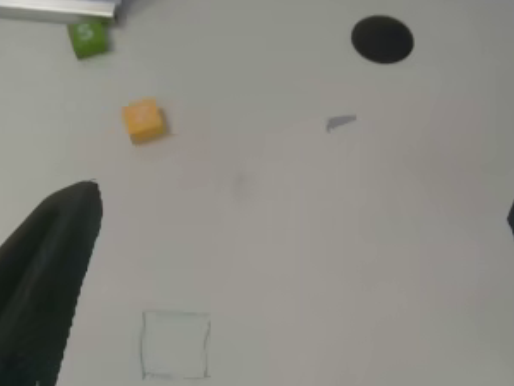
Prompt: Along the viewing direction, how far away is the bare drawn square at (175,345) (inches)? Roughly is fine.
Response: ~16 in

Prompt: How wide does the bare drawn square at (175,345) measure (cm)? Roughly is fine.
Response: ~5 cm

